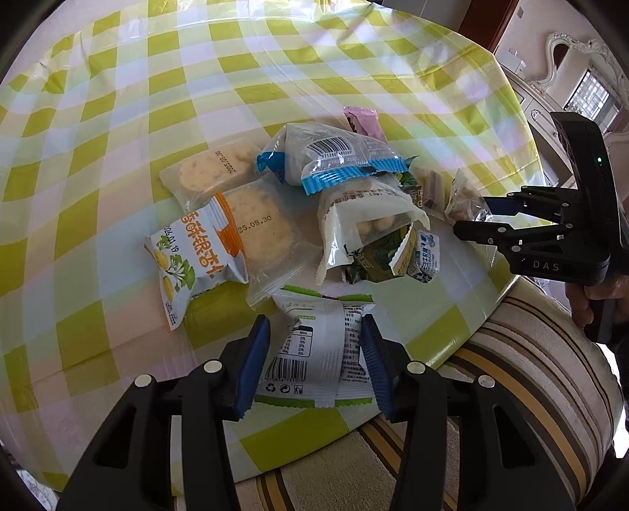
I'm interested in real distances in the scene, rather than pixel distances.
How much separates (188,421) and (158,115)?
0.30 m

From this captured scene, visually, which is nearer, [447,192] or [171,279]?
[171,279]

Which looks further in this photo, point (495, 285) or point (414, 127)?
point (414, 127)

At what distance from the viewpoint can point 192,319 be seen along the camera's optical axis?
0.409 ft

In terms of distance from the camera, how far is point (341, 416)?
116 mm

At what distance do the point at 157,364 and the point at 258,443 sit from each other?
0.07 meters

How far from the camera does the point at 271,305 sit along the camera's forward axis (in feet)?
0.45

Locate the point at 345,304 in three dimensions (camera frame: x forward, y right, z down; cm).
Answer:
(12.2, 1.5, 2.2)

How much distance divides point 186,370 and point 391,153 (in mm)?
185

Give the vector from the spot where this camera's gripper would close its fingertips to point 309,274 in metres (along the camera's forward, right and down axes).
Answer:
(0.019, -0.004, -0.027)

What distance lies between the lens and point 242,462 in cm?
9.5

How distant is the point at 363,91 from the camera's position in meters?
0.29

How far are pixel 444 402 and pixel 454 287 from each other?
0.13 m

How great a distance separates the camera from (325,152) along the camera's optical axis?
0.12 m

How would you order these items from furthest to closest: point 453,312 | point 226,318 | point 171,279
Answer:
point 453,312 > point 226,318 > point 171,279

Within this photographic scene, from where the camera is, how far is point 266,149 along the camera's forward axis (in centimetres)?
15.1

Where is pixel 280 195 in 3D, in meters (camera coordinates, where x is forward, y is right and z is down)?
(0.167, -0.025, -0.047)

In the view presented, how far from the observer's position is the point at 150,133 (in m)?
0.18

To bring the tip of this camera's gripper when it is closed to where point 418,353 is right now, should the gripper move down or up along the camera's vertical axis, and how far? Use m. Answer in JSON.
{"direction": "down", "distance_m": 0.025}

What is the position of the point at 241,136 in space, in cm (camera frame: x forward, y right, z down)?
(19.7, -6.9, -11.7)

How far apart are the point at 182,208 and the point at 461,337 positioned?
8.63 inches

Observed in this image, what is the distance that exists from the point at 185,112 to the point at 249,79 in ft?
0.36

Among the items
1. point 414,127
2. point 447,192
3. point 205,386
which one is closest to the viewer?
point 205,386

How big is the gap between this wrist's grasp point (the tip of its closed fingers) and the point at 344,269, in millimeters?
40

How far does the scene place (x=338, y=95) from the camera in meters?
0.27

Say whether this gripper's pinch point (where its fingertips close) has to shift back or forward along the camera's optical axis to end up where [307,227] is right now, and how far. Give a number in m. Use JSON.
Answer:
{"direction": "forward", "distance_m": 0.032}

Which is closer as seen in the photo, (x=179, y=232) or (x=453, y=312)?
(x=179, y=232)
